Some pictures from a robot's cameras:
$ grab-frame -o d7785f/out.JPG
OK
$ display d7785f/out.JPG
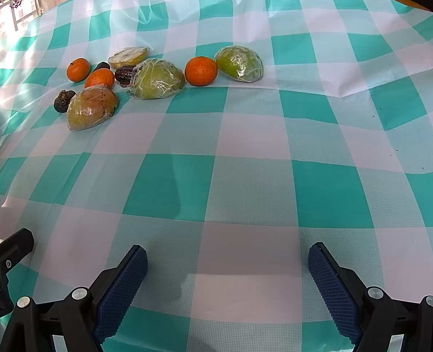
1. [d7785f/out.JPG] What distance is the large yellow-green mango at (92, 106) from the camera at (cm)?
19.9 centimeters
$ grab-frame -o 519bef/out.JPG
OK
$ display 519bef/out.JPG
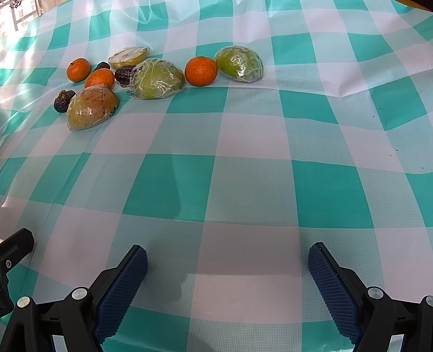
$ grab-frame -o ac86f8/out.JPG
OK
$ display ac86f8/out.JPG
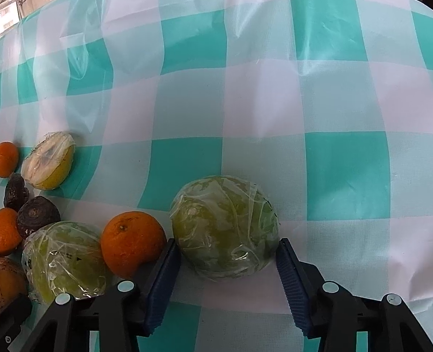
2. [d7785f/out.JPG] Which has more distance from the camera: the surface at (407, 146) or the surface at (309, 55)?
The surface at (309, 55)
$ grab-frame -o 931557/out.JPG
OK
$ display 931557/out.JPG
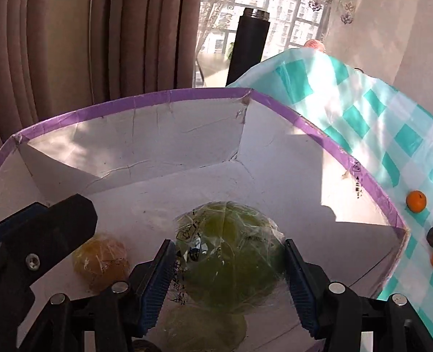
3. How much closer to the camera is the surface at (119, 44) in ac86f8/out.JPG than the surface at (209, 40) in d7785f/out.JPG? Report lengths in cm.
13.2 centimeters
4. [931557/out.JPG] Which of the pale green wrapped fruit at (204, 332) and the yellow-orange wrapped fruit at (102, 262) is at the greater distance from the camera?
The yellow-orange wrapped fruit
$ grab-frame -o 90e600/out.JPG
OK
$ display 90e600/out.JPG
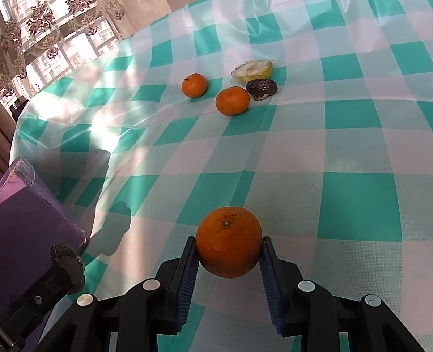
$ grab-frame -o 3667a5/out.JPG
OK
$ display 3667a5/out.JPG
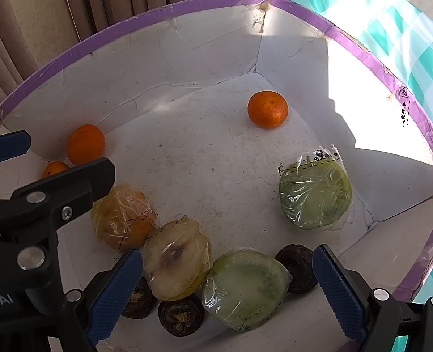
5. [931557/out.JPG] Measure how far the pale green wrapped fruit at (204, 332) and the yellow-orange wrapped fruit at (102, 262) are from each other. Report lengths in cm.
10.9 centimeters
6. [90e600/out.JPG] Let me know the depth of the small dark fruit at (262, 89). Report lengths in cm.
25.8 centimeters
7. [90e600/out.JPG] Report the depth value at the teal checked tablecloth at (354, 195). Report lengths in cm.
13.1 centimeters
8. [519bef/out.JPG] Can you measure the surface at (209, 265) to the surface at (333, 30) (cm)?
33.5 centimeters
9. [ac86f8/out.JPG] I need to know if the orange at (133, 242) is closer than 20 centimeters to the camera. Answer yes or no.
Yes
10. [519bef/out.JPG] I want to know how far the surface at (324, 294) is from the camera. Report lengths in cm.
8.4 centimeters
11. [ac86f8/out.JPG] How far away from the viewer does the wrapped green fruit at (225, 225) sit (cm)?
9.6 centimeters
